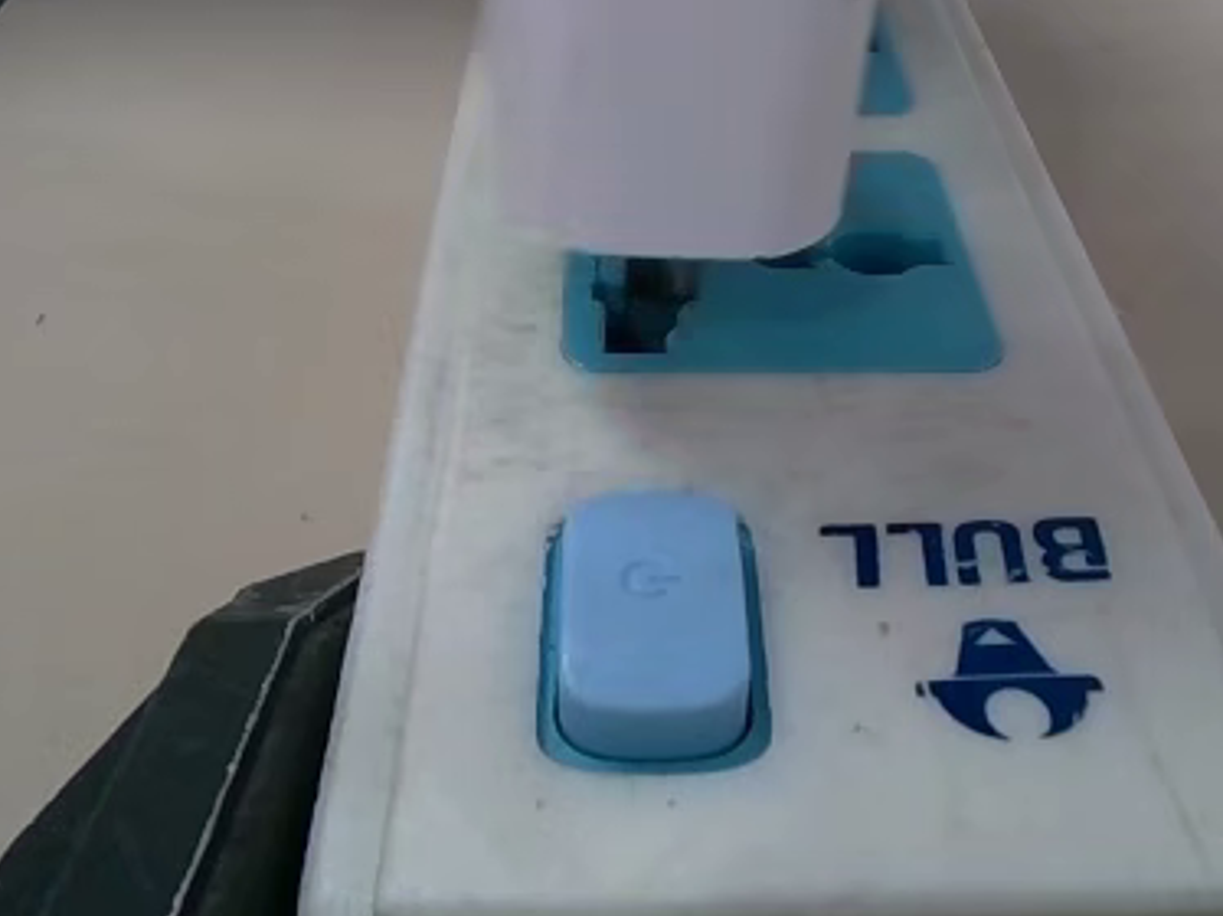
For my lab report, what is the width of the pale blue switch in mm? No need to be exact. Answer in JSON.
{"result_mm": 11}
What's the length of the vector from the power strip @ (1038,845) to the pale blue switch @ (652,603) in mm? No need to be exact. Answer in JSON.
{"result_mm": 23}
